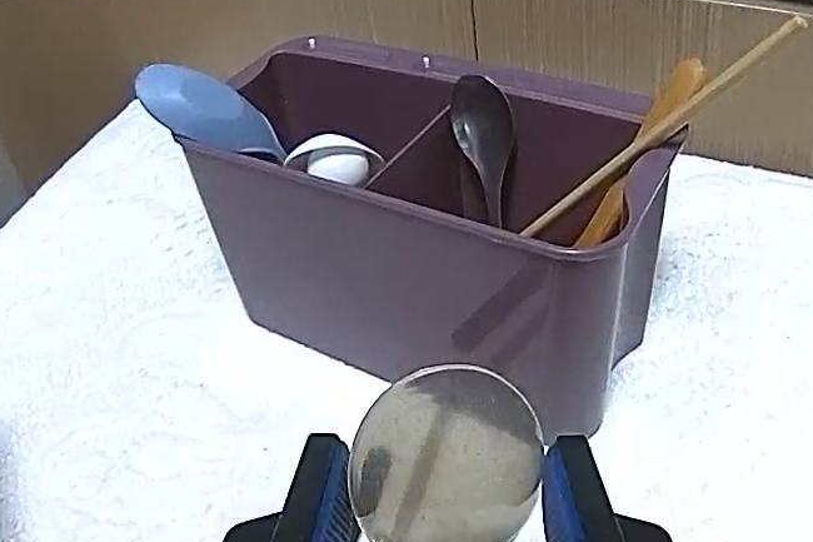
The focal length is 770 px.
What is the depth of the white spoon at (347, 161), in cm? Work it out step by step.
Real span ≈ 3.0 cm
Edge pixels: (297, 145), (378, 172)
Span in pixels = √((378 − 297)² + (172 − 145)²) = 85 px
Depth = focal length × real span ÷ span in pixels = 770 × 3.0 ÷ 85 = 27.2 cm
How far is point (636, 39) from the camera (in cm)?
39.6
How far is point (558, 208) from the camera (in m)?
0.29
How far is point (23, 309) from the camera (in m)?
0.37
